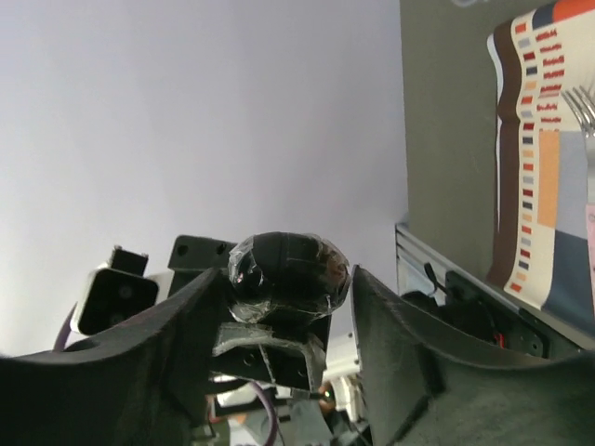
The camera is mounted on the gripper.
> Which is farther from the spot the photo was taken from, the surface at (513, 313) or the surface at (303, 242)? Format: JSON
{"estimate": "surface at (513, 313)"}
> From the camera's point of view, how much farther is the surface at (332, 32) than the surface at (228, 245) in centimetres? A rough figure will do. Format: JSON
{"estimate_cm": 43}
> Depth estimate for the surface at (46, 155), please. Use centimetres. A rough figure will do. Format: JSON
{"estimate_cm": 63}
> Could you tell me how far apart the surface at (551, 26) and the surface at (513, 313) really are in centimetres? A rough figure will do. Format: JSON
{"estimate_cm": 31}
